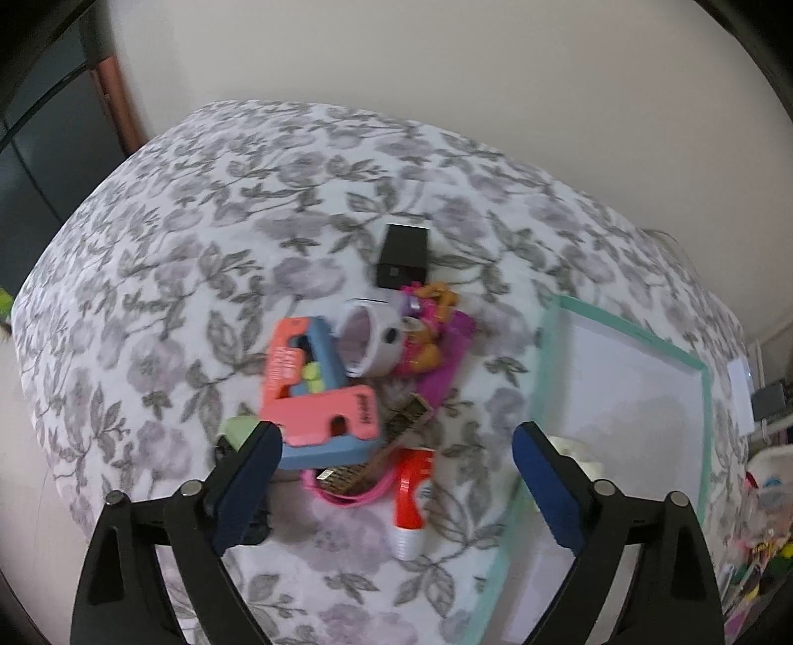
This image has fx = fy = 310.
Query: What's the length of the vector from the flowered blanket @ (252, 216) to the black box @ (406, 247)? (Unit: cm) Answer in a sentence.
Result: As the crow flies, the flowered blanket @ (252, 216) to the black box @ (406, 247) is 18.2 cm.
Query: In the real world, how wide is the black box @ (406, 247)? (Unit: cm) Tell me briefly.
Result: The black box @ (406, 247) has a width of 3.7 cm.
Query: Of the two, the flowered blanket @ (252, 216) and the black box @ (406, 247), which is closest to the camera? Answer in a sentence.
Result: Depth-wise, of the flowered blanket @ (252, 216) and the black box @ (406, 247), the nearer is the black box.
